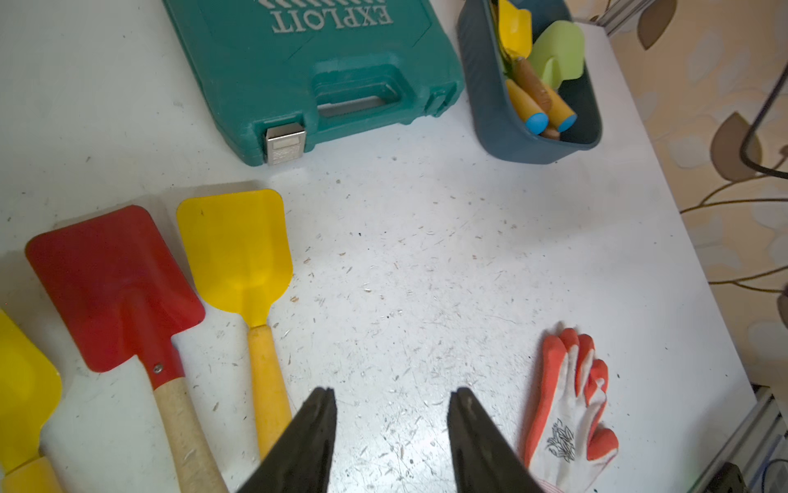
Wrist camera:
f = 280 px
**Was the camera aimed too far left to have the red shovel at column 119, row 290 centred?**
no

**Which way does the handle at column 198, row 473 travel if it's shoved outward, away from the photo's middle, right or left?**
left

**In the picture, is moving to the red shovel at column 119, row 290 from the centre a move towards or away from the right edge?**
away from

